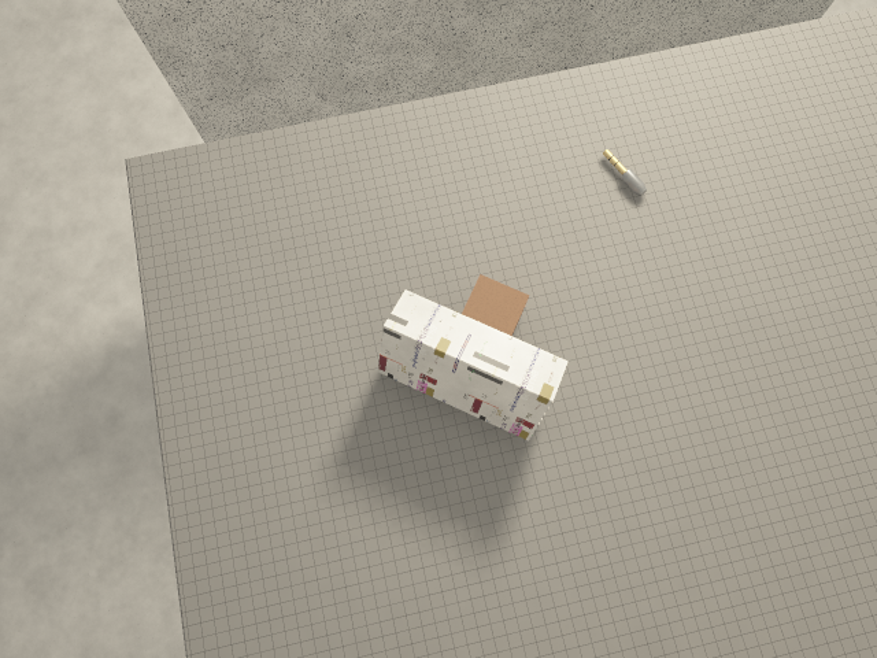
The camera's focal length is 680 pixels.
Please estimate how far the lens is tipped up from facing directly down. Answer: 16 deg.
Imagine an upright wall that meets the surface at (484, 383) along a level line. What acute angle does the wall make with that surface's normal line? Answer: 70 deg.
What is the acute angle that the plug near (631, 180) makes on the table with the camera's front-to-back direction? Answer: 38 deg.
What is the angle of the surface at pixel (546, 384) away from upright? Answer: 70 deg.
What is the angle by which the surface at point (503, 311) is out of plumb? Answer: 90 deg.
